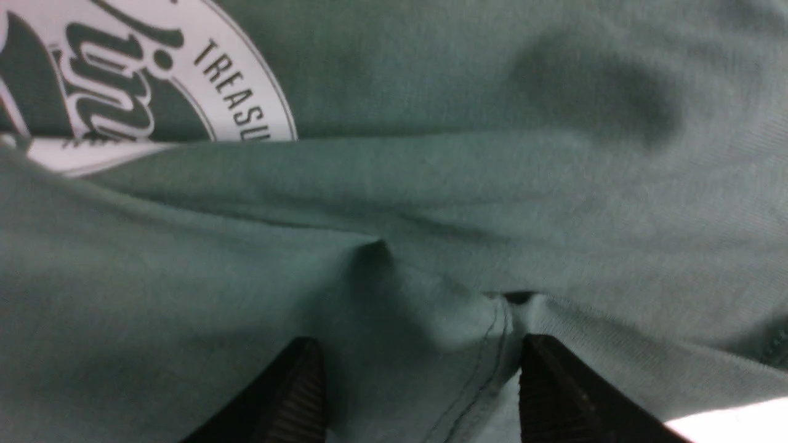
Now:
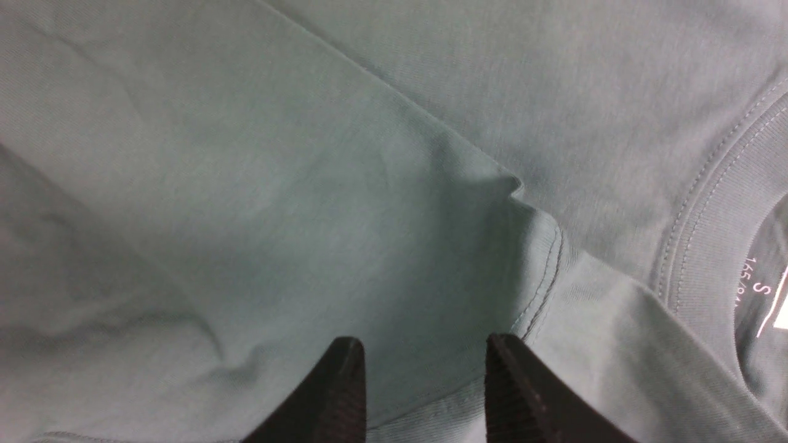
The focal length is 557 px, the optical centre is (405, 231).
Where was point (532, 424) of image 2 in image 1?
on the gripper
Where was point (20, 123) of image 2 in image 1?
out of view
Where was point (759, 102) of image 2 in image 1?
out of view
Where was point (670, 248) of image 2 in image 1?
out of view
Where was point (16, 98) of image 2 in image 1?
out of view
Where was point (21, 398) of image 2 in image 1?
out of view
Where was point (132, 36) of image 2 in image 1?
out of view
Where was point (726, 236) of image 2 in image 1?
out of view
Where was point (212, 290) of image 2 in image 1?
out of view
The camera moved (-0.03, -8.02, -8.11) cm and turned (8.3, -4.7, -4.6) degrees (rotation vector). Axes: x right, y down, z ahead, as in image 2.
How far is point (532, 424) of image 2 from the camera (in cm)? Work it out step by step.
Same point in image 1: it moves with the camera, so can't triangulate
Depth by eye ≈ 8.2 cm
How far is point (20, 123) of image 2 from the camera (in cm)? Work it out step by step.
Same point in image 1: out of view, so can't triangulate
Depth by eye ≈ 18.3 cm
